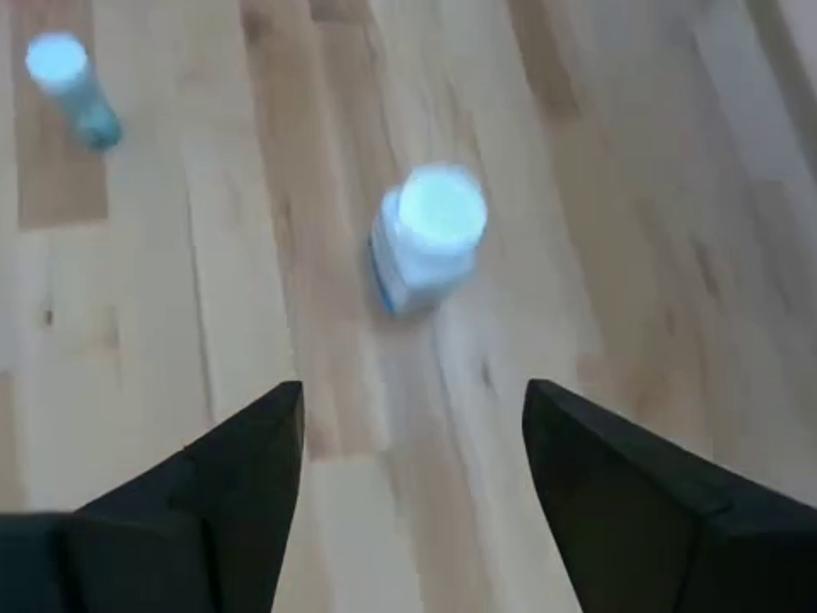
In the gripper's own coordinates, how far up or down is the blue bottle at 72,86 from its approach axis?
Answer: Up: 6.4 centimeters
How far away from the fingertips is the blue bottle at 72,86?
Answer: 24.4 centimeters
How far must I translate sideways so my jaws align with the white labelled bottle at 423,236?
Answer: Right: 1.4 centimeters
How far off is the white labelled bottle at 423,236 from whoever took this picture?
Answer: 22.9 centimeters
